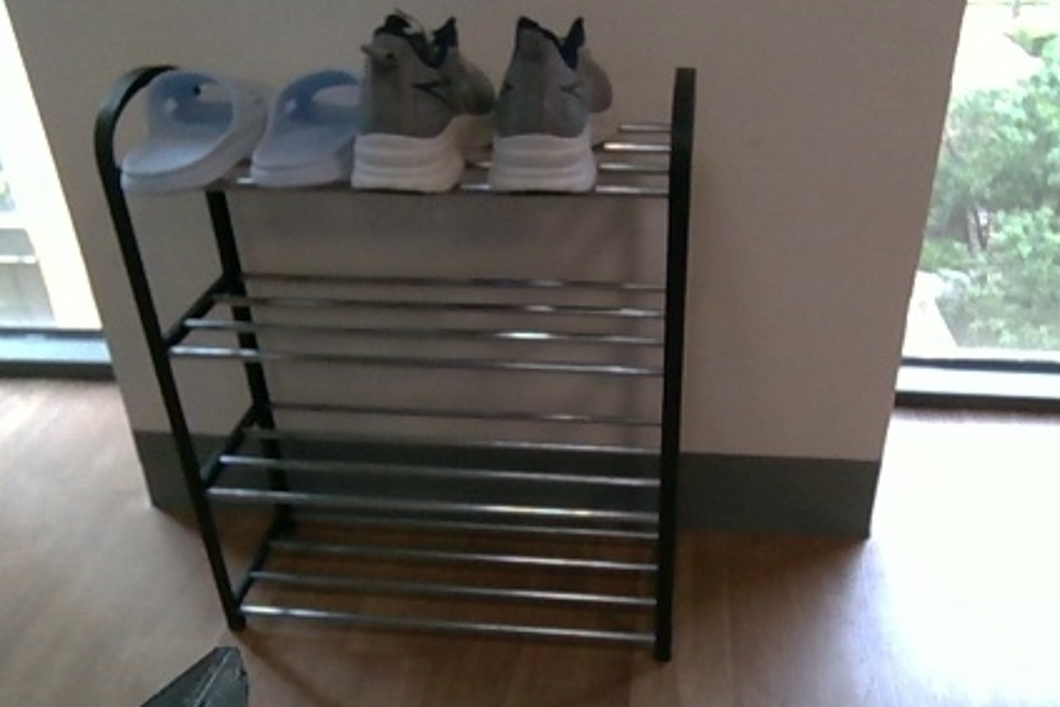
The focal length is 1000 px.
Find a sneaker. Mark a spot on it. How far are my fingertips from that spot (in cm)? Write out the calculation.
Where the fingertips would meet: pixel (659, 684), depth ≈ 10.0 cm
Sneaker: pixel (427, 99), depth ≈ 78.8 cm
Forward = object depth - fingertip depth = 78.8 - 10.0 = 68.8 cm
Right of the fingertips ≈ -13.0 cm
Down from the fingertips ≈ -30.9 cm
Straight-line distance = √(forward² + right² + down²) = √(68.8² + (-13.0)² + (-30.9)²) = 76.5 cm
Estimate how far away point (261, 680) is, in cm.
104.9
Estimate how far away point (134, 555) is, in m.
1.249
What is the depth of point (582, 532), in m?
1.268
